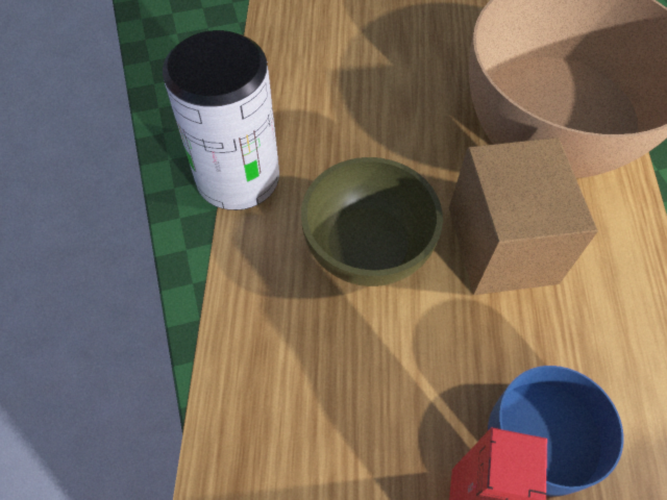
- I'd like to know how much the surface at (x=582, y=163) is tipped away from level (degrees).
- 77°
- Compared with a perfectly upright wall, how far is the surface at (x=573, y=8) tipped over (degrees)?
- 10°
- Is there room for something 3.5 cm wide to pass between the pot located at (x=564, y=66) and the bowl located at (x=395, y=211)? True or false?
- true
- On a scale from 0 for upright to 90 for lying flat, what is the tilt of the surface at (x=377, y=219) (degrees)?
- 90°
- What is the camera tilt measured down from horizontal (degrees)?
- 60°
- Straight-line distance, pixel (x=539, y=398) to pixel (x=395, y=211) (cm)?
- 16.6 cm
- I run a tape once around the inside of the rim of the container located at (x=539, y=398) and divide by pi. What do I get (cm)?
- 7.0 cm
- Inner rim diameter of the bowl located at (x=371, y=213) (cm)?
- 8.9 cm
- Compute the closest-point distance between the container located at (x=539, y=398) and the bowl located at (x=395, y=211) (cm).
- 9.3 cm
